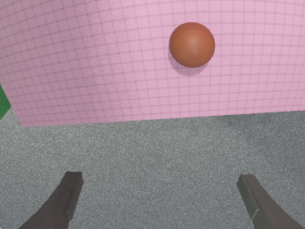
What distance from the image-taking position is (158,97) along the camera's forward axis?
38.3 cm

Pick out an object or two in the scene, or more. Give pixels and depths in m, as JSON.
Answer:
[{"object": "ball", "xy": [192, 44], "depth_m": 0.258}]

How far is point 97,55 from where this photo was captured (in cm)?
33.7

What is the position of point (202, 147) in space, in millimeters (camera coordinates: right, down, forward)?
(416, 274, 1770)

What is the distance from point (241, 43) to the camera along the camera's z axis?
31.1cm

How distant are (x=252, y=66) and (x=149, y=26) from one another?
0.18 metres

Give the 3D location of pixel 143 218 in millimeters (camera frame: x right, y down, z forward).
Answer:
(-107, 1367, 2654)

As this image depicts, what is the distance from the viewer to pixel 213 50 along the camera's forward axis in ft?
0.89

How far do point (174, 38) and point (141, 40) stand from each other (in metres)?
0.07

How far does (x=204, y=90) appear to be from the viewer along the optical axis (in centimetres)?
36.9

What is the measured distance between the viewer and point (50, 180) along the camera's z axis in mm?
2247

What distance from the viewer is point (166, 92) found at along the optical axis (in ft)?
1.23

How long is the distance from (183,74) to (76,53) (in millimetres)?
181

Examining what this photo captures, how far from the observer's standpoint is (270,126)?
1.60 m
